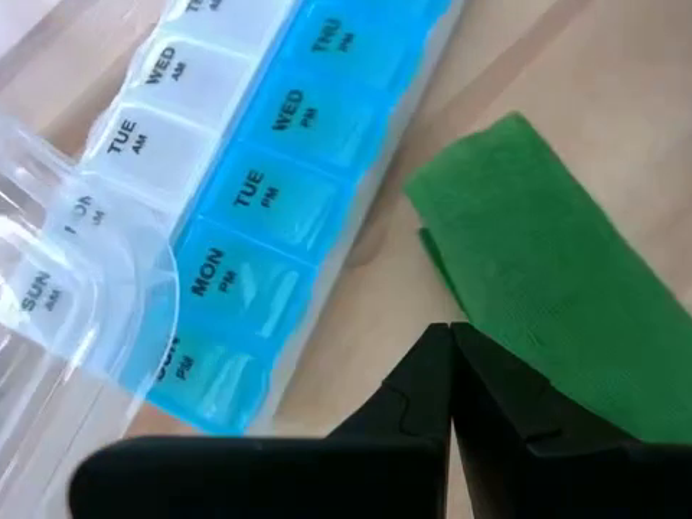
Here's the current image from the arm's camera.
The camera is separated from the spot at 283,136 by 14.3 centimeters.
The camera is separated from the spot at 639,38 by 15.7 centimeters.
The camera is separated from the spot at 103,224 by 15.1 centimeters.
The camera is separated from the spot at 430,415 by 6.3 centimeters.
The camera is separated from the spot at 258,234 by 13.9 centimeters.
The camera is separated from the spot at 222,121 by 14.8 centimeters.
